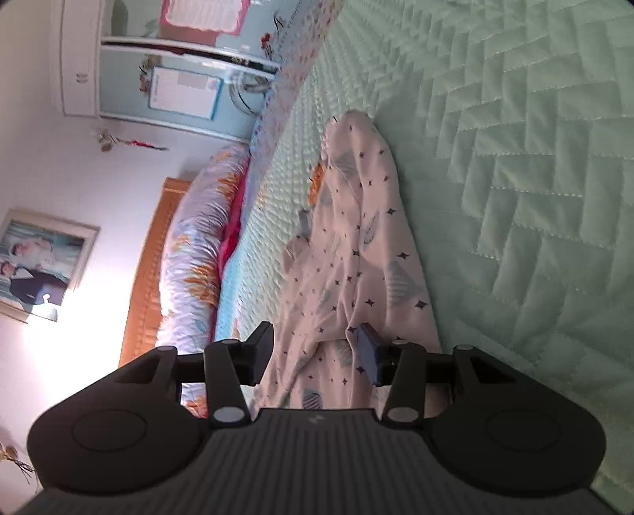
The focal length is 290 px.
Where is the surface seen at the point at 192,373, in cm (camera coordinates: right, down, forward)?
(-4.2, 3.7, 8.6)

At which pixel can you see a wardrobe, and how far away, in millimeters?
(166, 67), 1741 millimeters

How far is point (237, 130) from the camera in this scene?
7.854 ft

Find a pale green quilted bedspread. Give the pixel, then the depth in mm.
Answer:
[515,166], 100 mm

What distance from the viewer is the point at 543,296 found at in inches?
3.25

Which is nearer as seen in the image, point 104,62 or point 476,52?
point 476,52

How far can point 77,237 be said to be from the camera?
1472 mm

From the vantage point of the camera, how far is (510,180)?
10.3 centimetres

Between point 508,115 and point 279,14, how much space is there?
220.5 cm

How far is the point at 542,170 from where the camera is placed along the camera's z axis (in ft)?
0.286

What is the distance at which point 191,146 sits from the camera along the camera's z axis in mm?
2205

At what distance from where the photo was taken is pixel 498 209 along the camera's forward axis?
0.354 ft

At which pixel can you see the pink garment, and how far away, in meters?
(356, 246), 0.179 meters

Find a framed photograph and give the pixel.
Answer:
[38, 265]

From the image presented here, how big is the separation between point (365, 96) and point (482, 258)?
0.216m

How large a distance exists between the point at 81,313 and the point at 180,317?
0.916 metres

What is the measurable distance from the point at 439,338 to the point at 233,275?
98.4 cm

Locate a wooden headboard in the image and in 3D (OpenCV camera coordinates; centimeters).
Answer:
(152, 273), at (-92.8, 7.1, 145.8)

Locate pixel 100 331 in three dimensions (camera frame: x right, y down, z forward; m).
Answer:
(-1.268, 0.412, 1.324)

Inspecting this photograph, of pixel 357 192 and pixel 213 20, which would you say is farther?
pixel 213 20

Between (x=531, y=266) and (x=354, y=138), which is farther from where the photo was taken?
(x=354, y=138)

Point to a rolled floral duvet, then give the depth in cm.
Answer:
[197, 246], 118.1 cm

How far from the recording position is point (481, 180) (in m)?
0.119
